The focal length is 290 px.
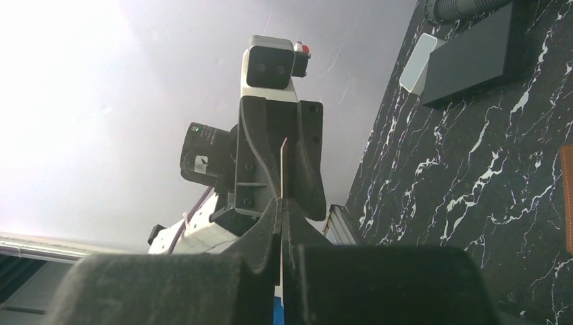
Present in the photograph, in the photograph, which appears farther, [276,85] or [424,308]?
[276,85]

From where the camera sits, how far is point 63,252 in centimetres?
82.4

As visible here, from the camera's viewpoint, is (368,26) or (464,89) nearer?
(464,89)

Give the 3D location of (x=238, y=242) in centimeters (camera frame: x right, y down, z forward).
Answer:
(-1.4, 2.2, 8.4)

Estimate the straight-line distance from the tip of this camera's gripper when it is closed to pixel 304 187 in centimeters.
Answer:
6.4

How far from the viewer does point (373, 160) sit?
70.5 cm

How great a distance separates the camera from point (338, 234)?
2.671 feet

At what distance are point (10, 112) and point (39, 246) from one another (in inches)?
14.61

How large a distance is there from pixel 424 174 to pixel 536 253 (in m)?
0.219

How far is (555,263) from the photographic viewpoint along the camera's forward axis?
0.283 meters

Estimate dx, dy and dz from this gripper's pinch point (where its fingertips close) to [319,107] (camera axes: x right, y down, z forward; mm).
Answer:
(37, -70, 120)

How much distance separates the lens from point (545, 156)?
315mm

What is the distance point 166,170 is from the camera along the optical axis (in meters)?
0.801

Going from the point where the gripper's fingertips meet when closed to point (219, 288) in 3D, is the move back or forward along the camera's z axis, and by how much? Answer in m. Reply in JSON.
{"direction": "back", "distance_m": 0.117}

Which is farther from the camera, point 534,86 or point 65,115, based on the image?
point 65,115

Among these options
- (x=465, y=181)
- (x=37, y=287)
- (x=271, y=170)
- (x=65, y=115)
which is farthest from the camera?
(x=37, y=287)

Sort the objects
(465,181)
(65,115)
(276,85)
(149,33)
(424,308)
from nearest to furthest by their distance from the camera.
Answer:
1. (424,308)
2. (276,85)
3. (465,181)
4. (149,33)
5. (65,115)

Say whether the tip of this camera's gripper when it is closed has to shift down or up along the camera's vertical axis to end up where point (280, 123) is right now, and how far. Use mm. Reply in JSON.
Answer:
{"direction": "up", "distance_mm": 55}

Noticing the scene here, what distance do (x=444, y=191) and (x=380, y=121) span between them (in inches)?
11.73

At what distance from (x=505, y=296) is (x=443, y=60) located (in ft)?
1.167

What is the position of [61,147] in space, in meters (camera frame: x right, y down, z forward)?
(-0.591, -0.048, 0.760)

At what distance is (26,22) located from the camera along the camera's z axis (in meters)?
0.658

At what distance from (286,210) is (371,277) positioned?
0.089 metres

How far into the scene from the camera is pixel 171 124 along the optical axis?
76.1cm

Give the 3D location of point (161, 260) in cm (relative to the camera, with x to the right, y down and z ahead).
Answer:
(-1.5, 1.1, 3.4)

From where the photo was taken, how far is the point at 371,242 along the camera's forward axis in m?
0.632

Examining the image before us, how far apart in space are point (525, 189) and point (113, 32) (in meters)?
0.830
